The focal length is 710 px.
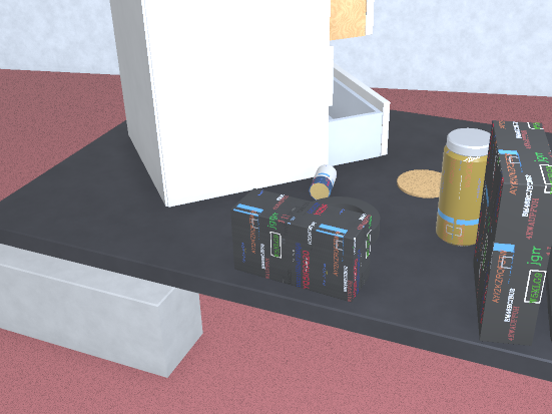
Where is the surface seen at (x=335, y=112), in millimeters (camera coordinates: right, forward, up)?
(111, 1325, 177)

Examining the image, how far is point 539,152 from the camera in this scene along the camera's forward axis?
755 millimetres

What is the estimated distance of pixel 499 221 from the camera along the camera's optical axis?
2.366 feet

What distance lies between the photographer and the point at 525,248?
73.1cm

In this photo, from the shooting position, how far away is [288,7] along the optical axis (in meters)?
1.005

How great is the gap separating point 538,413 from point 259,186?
1261 mm

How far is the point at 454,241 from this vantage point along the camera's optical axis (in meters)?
0.963

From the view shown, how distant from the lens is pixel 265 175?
112.4cm

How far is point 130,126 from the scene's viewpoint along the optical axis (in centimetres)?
127.0

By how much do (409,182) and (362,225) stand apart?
0.301m

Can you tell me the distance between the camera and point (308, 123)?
3.632ft

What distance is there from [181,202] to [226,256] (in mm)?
163

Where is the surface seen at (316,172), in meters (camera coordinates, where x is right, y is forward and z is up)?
(0.063, 1.116, 0.054)

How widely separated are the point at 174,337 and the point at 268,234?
130.1 cm
